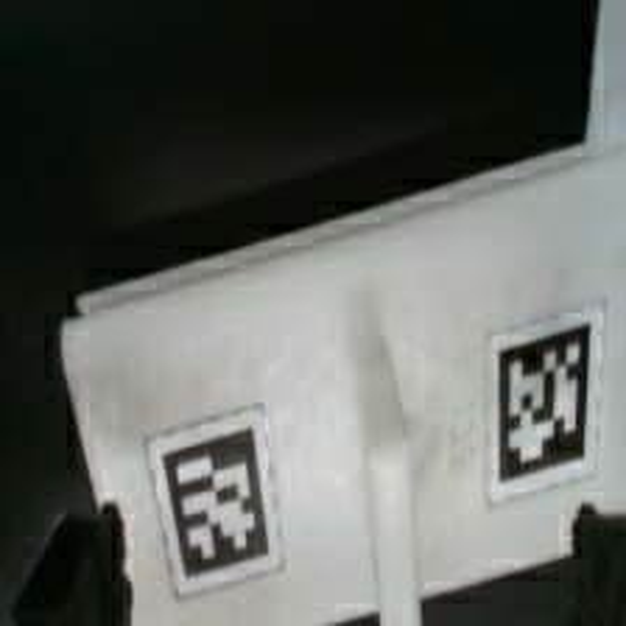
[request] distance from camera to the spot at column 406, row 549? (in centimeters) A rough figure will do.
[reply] 8 cm
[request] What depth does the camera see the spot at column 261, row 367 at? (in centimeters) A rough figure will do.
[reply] 9 cm
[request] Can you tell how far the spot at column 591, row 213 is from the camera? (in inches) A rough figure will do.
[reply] 3 in
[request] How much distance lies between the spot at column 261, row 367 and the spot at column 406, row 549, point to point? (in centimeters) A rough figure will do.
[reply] 3 cm
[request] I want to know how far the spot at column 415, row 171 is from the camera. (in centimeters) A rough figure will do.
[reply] 10 cm
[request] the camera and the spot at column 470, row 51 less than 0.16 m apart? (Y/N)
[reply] Y
